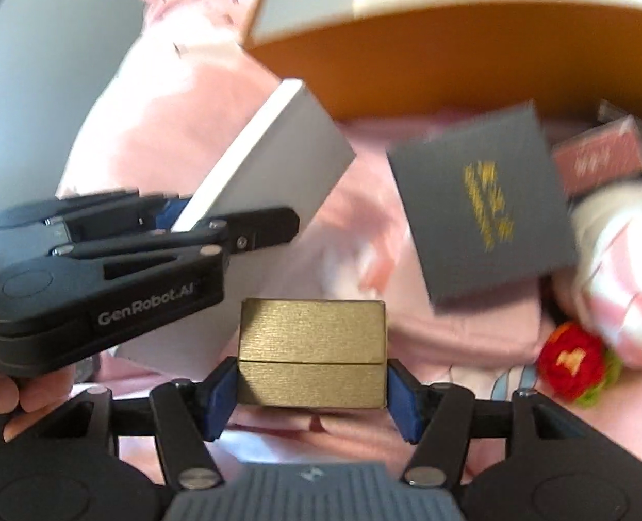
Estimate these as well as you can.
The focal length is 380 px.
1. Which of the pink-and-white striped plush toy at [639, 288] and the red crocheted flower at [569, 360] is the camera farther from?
That would be the red crocheted flower.
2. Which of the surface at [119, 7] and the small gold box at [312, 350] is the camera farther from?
That would be the surface at [119, 7].
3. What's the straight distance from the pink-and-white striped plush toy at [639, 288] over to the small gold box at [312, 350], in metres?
About 0.131 metres apart.
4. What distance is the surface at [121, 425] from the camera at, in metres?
Approximately 0.076 metres.
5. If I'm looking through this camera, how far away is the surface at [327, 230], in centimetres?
Maybe 23.1 centimetres.
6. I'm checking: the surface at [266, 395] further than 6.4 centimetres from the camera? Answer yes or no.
Yes.
